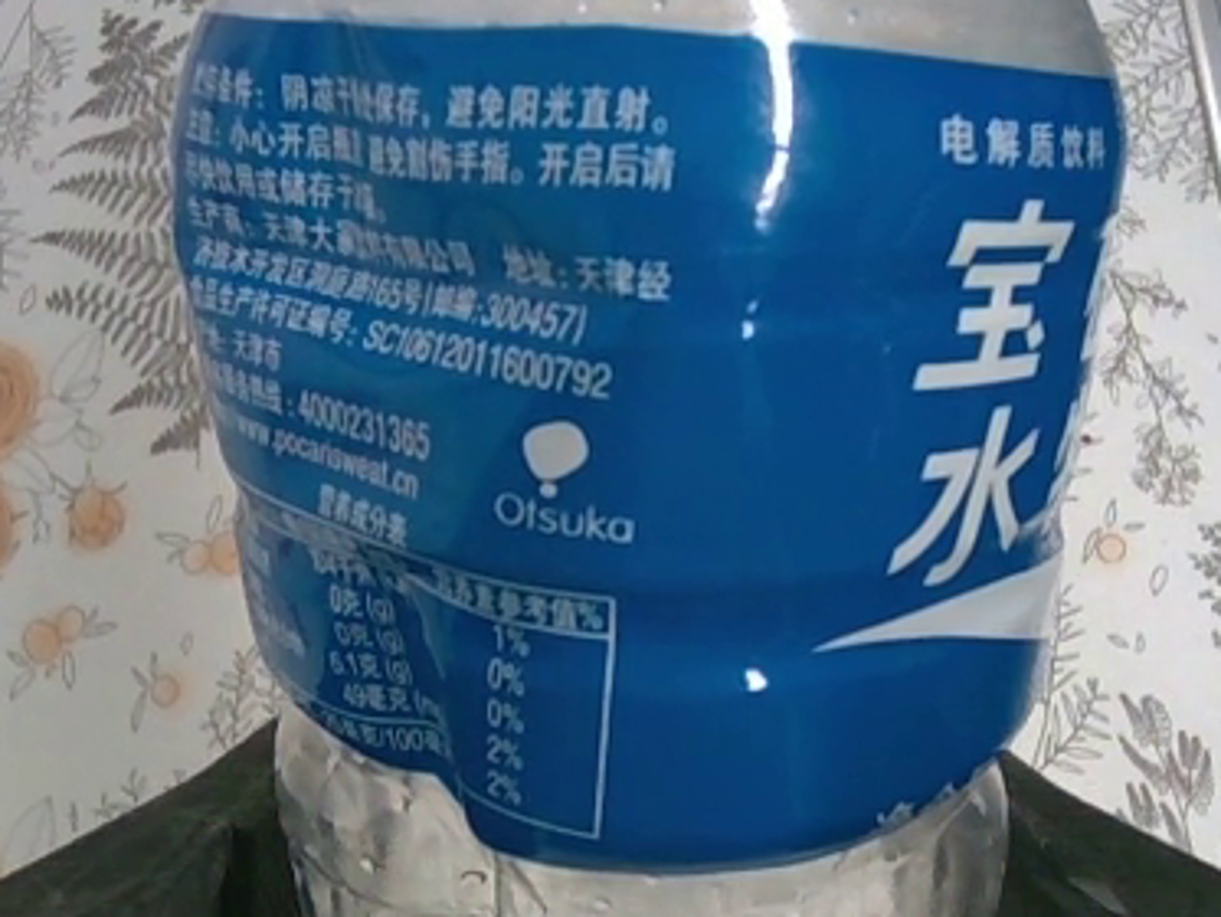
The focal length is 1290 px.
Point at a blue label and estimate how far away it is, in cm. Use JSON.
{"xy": [646, 365], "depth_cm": 6.3}
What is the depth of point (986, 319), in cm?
6.7
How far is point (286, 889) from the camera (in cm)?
10.8
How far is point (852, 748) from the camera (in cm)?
7.2
